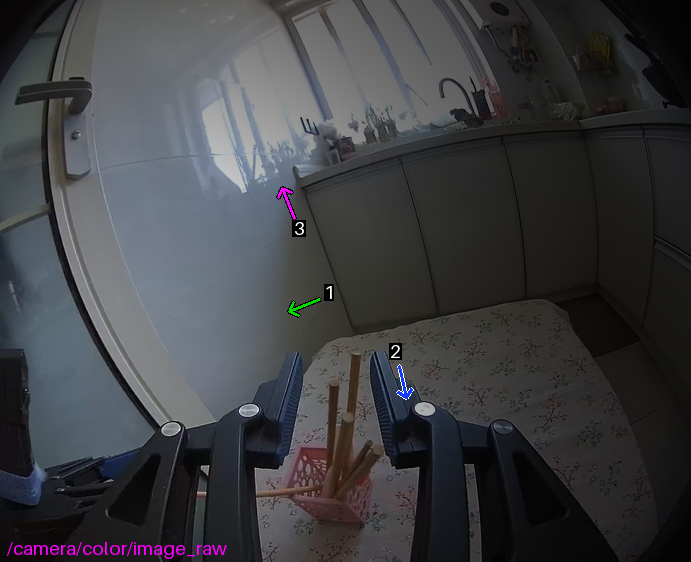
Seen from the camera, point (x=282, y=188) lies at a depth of 34.6 in.
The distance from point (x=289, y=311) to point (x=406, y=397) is 29.0 in.
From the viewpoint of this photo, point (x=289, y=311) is 31.7 in away.
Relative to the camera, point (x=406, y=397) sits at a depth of 3.5 in.
